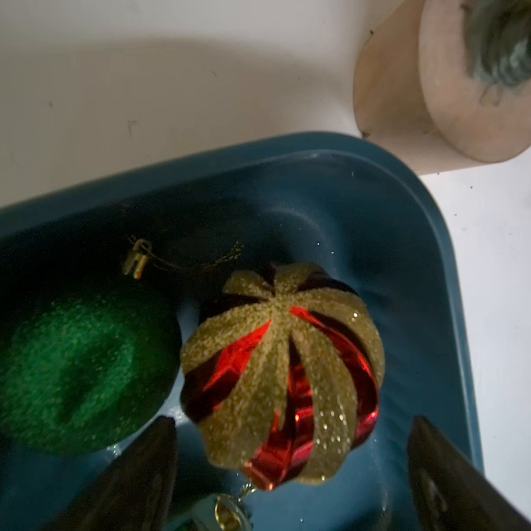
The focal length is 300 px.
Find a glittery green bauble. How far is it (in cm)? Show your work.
Pixel: (82, 367)
Opposite edges: (60, 293), (107, 445)
Size in the image = √((107 - 60)² + (445 - 293)²) = 159 px
Physical size ≈ 4.8 cm
Depth = focal length × physical size / size in the image = 300 × 4.8 / 159 = 9.1 cm
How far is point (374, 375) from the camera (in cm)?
9.9
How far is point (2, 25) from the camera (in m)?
0.106
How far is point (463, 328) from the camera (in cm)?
10.6
